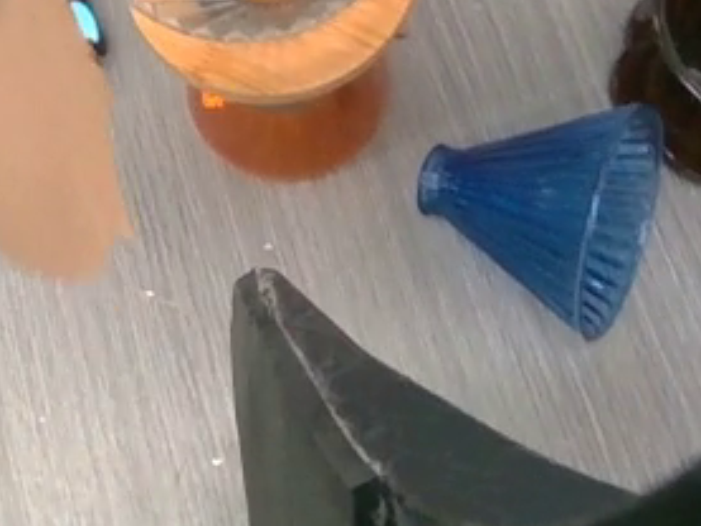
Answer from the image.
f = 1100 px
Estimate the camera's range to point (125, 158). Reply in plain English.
From where the picture was taken, point (125, 158) is about 49.5 cm away.
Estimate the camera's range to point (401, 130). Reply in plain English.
From where the picture was taken, point (401, 130) is about 50.3 cm away.
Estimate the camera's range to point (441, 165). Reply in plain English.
From where the picture was taken, point (441, 165) is about 47.1 cm away.
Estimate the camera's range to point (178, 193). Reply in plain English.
From where the picture was taken, point (178, 193) is about 49.3 cm away.
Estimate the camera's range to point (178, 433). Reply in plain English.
From where the picture was taken, point (178, 433) is about 47.4 cm away.
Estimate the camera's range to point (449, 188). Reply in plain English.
From where the picture was taken, point (449, 188) is about 46.8 cm away.
